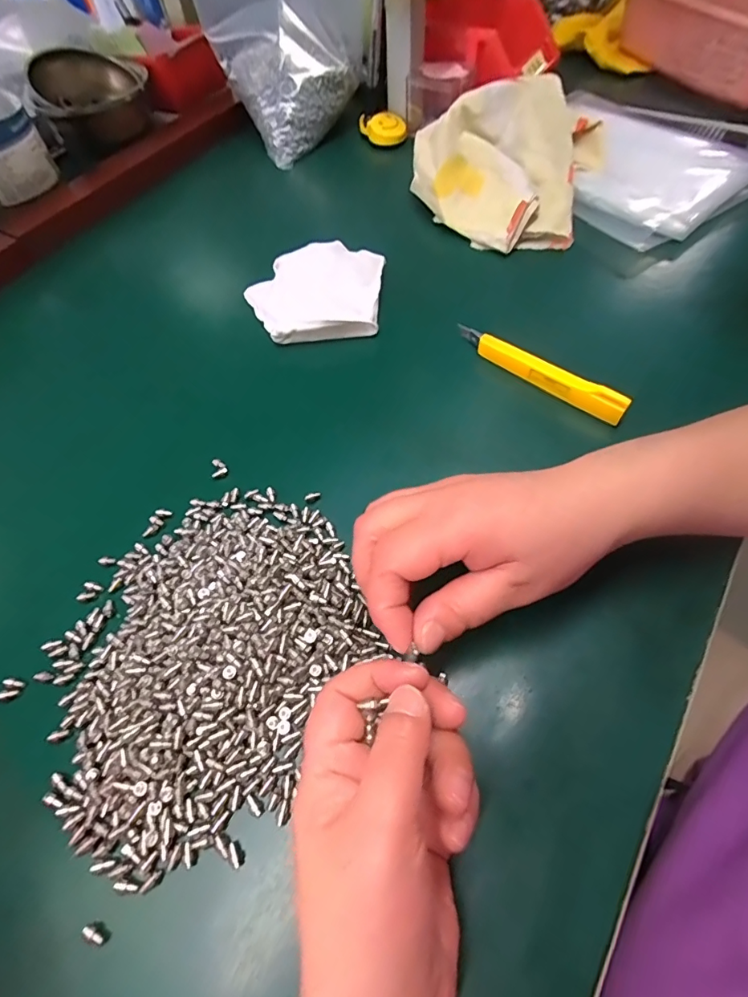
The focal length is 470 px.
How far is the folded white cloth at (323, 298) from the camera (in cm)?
38.8
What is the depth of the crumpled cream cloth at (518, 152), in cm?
43.4
